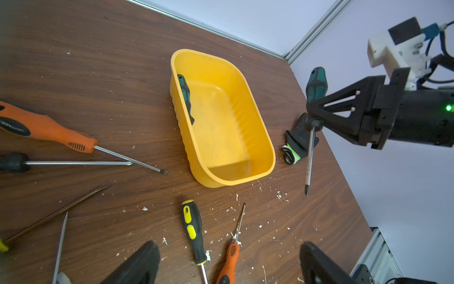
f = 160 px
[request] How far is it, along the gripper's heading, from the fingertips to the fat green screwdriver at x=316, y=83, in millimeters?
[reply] 218
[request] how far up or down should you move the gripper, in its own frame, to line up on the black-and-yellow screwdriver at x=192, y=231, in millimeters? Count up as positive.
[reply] -104
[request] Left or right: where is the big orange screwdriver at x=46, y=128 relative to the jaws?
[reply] left
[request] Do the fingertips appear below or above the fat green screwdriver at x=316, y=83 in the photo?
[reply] below
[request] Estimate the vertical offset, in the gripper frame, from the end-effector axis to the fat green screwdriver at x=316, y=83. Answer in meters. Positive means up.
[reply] 0.066
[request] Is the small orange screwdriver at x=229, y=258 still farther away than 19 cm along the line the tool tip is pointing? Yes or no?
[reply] no
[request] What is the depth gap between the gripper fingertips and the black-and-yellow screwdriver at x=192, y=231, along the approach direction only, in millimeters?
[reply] 92
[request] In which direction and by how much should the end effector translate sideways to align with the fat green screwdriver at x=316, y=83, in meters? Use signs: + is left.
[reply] -0.146
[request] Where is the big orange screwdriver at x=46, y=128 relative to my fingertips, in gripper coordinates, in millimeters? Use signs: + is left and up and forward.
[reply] [208, 31, 114]
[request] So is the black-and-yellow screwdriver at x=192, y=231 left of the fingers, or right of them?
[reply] left
